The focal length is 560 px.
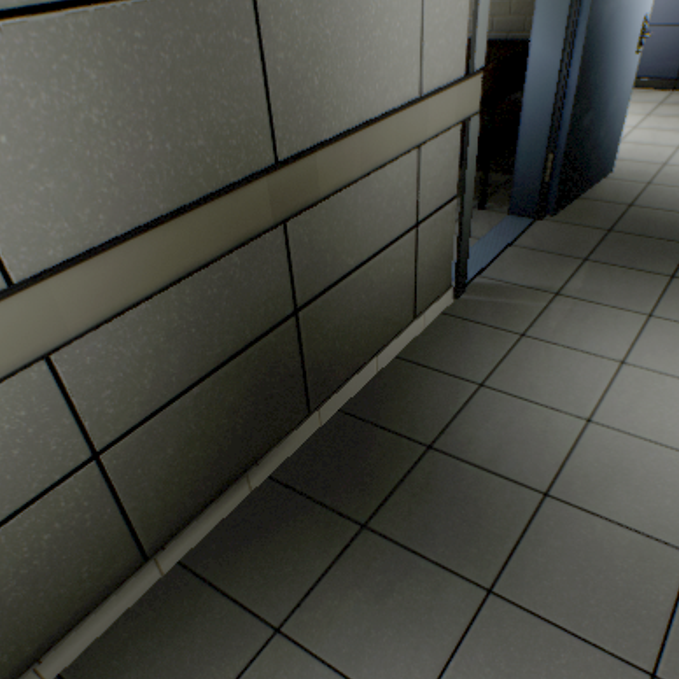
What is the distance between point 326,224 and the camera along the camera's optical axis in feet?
7.18

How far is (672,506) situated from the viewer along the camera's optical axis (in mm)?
1991

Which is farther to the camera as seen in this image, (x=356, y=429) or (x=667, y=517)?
(x=356, y=429)

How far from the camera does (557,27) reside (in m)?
3.62

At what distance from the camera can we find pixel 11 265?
4.18ft

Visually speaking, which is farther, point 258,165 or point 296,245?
point 296,245

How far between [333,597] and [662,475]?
1.36 meters

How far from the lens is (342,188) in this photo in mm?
2126

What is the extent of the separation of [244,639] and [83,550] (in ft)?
1.87

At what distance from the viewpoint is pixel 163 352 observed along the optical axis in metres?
1.68

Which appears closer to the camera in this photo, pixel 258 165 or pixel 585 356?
pixel 258 165

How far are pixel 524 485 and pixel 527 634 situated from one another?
63 cm

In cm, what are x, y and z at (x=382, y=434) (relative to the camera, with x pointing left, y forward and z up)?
(-19, 243, -44)

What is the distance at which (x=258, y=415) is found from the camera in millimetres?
2137

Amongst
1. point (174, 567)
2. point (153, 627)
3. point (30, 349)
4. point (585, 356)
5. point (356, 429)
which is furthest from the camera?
point (585, 356)

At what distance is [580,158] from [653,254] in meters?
0.95

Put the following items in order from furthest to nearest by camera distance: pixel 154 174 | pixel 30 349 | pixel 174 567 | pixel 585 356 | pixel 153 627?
1. pixel 585 356
2. pixel 174 567
3. pixel 153 627
4. pixel 154 174
5. pixel 30 349

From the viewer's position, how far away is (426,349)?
296 centimetres

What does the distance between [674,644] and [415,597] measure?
774 mm

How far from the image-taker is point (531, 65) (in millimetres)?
3789

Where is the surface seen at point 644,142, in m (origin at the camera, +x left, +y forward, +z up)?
(-2.80, 5.52, 1.74)

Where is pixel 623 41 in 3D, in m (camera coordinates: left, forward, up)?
(-1.89, 4.10, 1.92)

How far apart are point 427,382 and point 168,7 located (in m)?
1.81
